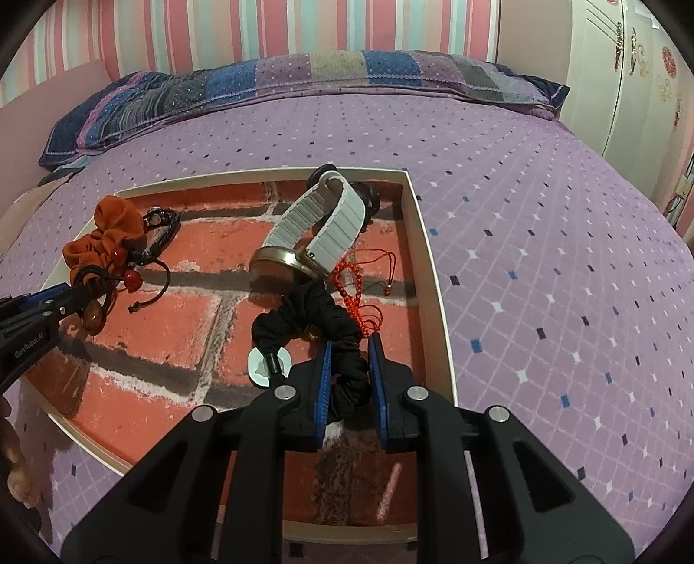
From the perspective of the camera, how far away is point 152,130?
59.6cm

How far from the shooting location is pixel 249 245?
0.644 feet

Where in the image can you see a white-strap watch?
(323, 226)

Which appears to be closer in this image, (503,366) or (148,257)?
(503,366)

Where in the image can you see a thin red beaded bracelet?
[356, 286]

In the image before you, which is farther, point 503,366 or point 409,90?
point 409,90

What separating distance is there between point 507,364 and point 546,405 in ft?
0.125

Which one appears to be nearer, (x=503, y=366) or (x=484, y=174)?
(x=503, y=366)

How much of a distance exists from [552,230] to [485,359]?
18.1 cm

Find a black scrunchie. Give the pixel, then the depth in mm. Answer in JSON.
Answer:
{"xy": [319, 319], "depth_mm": 128}

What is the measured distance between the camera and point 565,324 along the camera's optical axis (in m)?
0.143

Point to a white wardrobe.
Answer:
(629, 87)

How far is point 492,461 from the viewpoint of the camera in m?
0.050

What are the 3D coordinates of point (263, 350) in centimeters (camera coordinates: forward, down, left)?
(12.9, 3.8, 4.3)

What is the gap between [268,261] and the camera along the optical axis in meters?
0.132

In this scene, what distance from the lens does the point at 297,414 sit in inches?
2.82

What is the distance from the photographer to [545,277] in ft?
0.565

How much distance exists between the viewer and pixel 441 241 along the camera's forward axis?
20.1 cm

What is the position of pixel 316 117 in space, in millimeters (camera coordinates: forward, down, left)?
(456, -309, 57)

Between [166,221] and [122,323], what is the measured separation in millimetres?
113

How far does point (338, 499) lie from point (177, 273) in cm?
18.5
